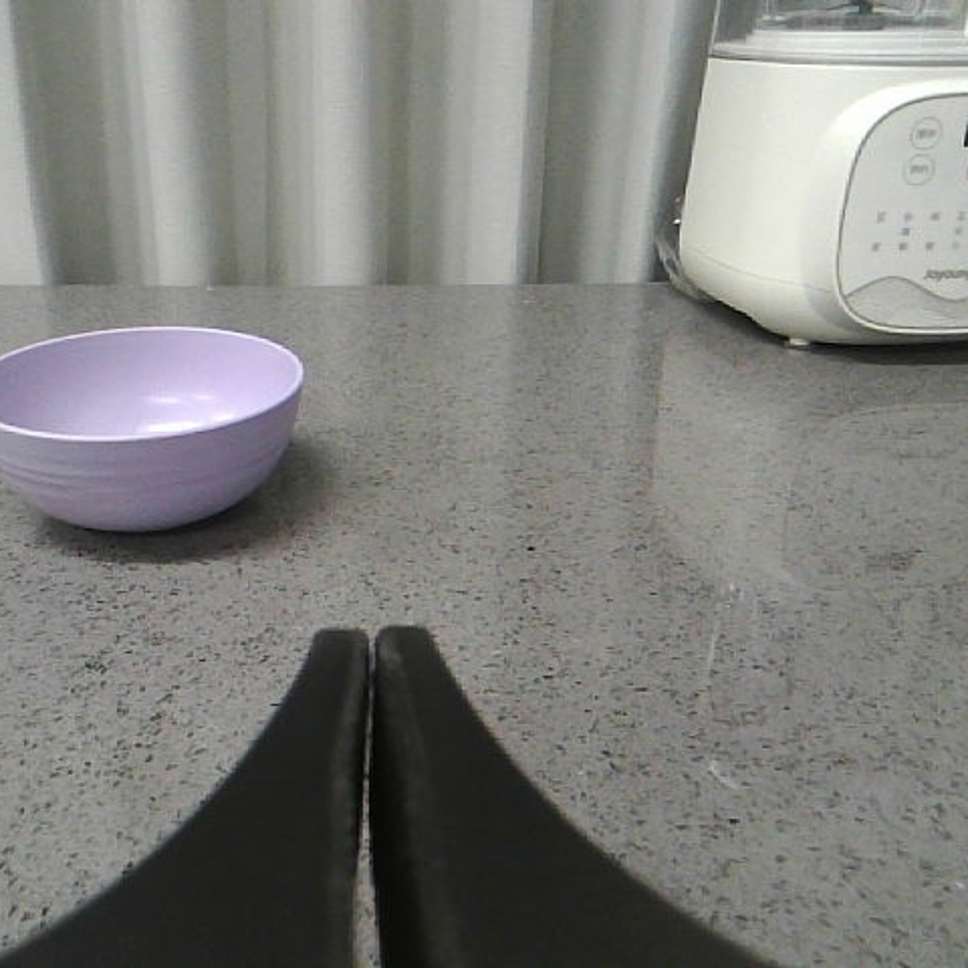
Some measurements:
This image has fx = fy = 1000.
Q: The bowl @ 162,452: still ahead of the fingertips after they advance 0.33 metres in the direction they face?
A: no
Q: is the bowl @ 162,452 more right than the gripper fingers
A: no
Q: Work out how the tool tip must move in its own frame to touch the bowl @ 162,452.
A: 0.072 metres to the left, then 0.054 metres down, then 0.226 metres forward
